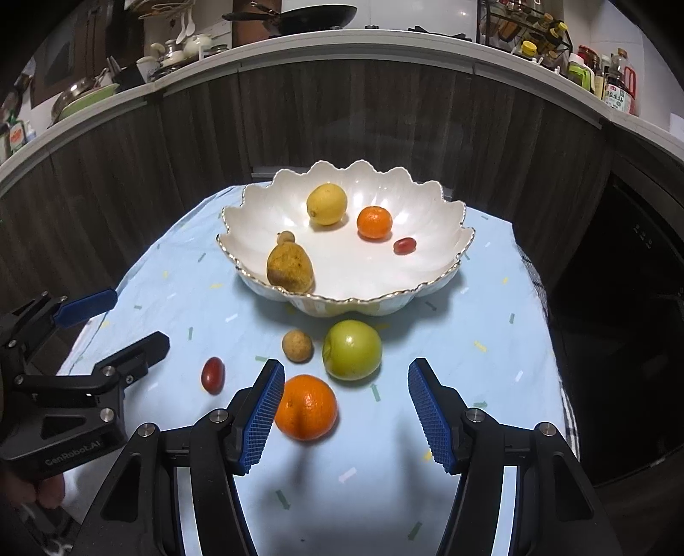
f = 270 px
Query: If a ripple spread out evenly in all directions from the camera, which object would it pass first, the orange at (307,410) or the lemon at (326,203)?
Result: The orange.
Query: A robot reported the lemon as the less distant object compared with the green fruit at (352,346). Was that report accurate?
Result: No.
